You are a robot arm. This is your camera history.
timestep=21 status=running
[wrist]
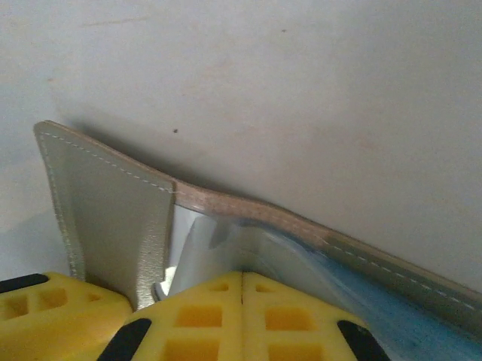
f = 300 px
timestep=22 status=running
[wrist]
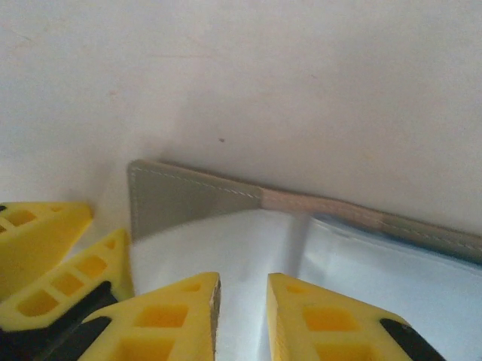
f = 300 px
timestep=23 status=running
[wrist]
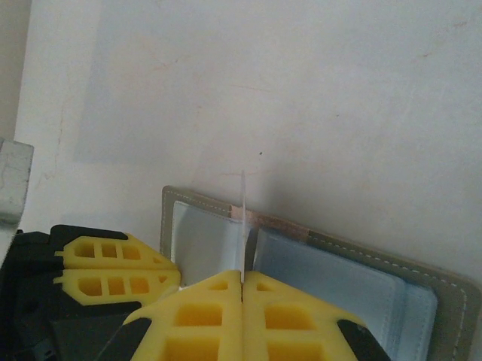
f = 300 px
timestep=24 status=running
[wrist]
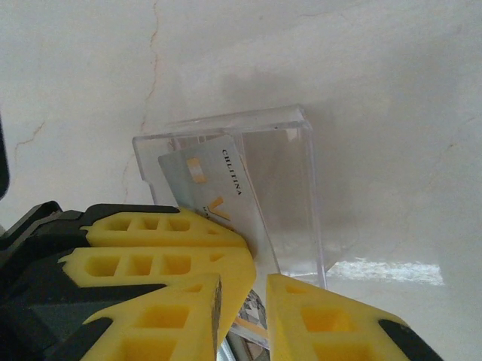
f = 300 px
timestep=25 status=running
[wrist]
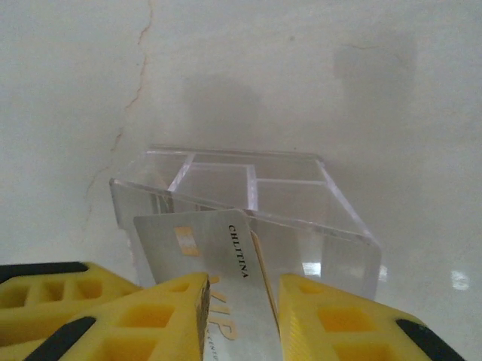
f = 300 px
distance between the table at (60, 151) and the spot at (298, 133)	15.4 cm
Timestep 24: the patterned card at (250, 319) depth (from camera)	13.1 cm
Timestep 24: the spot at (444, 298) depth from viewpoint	14.8 cm
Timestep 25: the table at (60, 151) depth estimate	19.0 cm
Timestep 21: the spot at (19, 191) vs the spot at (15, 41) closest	the spot at (15, 41)
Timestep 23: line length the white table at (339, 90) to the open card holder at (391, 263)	7.1 cm
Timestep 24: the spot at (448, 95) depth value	12.2 cm
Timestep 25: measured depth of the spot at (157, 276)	11.8 cm
